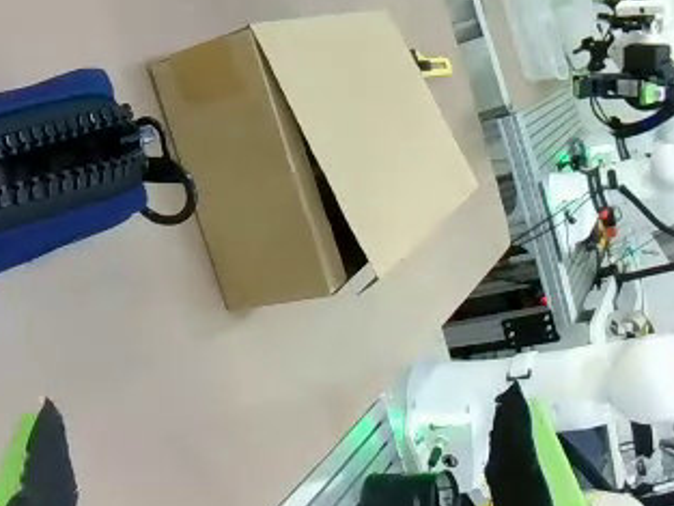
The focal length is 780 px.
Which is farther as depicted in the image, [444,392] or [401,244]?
[444,392]

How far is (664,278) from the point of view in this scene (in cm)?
338.6

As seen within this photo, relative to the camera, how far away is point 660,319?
3.460 m

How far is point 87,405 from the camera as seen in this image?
0.420m

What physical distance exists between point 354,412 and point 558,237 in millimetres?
1437

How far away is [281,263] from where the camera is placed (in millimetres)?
507

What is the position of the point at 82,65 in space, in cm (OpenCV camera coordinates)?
(-15.7, -11.6, 45.7)

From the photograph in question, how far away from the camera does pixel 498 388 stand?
101.1 cm

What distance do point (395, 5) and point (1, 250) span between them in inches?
29.13

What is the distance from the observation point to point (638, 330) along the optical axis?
228.0cm

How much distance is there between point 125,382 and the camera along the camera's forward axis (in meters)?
0.451

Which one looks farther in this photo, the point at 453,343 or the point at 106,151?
the point at 453,343

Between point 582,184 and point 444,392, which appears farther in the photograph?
point 582,184

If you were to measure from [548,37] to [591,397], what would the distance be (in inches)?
59.56

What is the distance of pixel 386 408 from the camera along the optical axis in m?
1.014

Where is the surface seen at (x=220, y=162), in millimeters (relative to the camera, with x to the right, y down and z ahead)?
(-75, -58, 498)

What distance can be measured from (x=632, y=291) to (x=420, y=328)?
1.908 m

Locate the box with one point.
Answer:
(315, 158)
